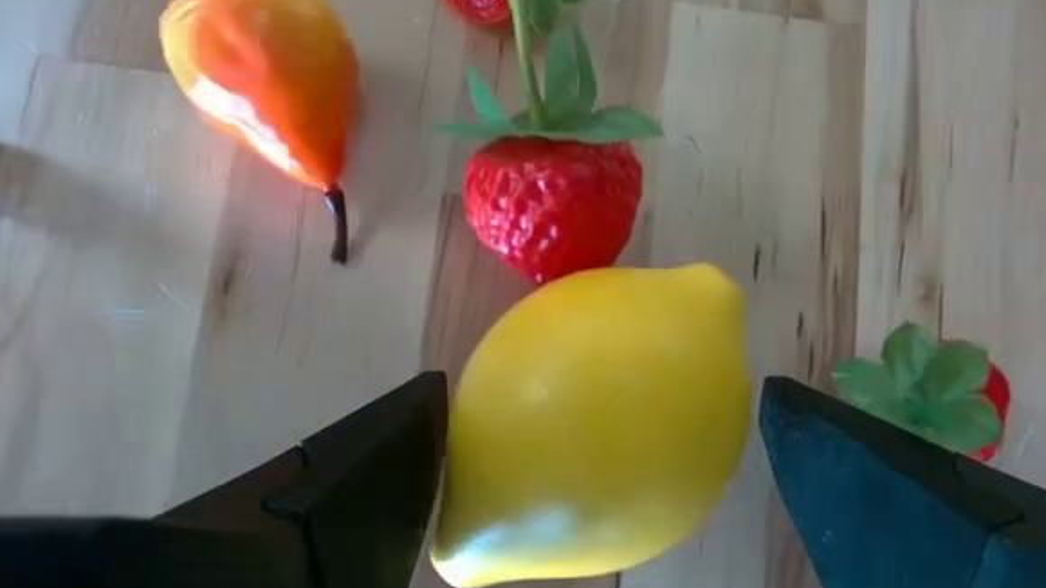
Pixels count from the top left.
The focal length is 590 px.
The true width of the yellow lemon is 5 cm.
